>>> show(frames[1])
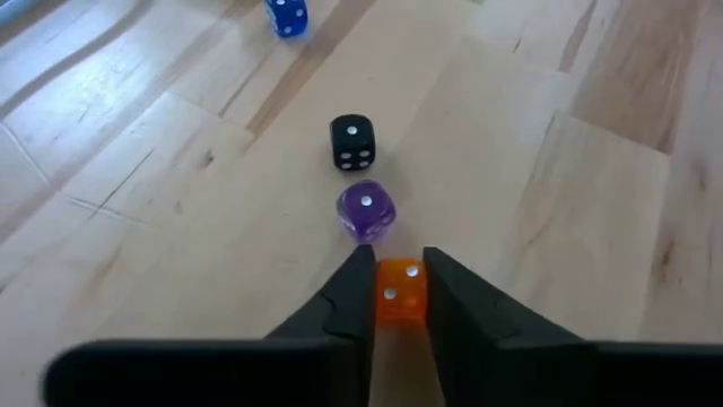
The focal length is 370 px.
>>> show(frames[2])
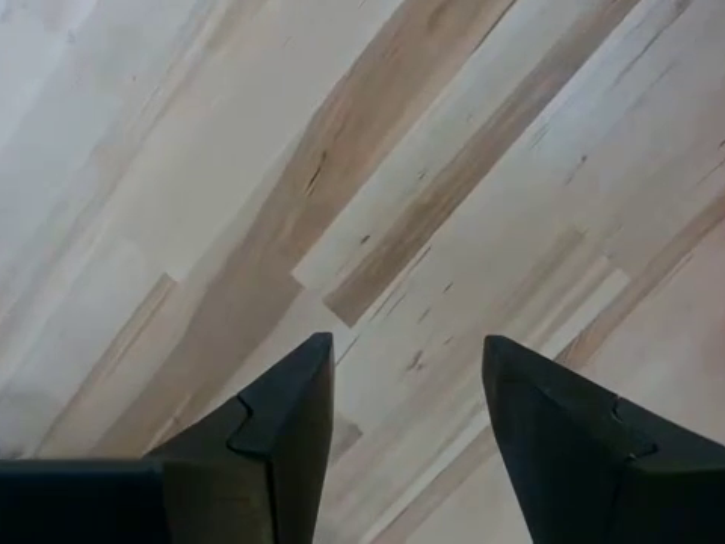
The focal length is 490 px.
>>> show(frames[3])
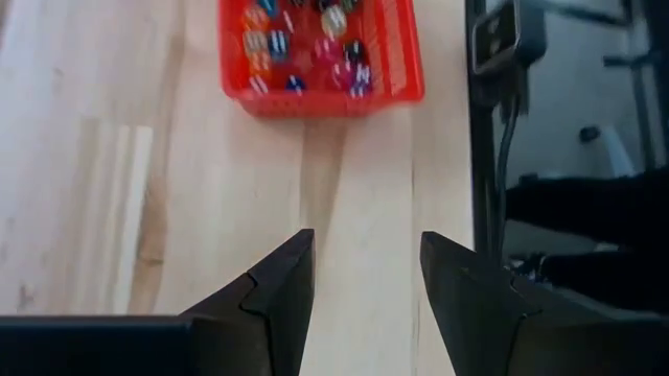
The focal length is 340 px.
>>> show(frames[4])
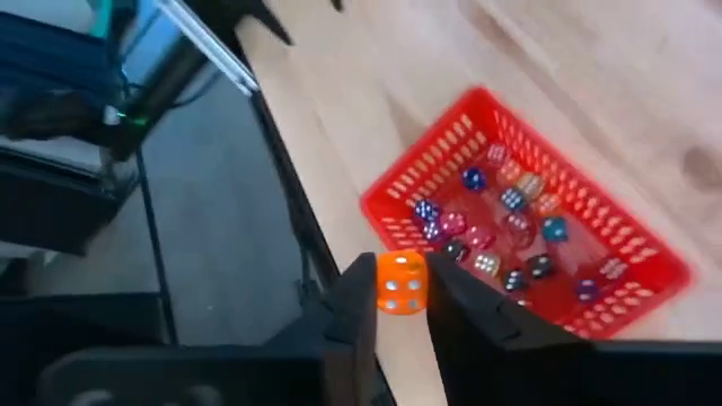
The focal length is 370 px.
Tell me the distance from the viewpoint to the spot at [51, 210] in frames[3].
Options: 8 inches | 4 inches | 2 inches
8 inches
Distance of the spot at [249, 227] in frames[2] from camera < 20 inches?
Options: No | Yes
Yes
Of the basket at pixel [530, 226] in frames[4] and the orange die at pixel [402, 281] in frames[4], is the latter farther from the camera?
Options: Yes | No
No
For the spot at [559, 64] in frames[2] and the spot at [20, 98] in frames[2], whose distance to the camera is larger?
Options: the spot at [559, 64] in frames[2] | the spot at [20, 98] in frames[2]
the spot at [20, 98] in frames[2]
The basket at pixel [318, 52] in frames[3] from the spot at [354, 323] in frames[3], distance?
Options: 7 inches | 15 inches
7 inches
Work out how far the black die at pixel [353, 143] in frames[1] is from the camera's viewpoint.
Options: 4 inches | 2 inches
4 inches
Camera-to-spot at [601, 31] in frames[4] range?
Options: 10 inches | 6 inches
10 inches
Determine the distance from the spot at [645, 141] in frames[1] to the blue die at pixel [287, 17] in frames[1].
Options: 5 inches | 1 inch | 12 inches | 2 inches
5 inches
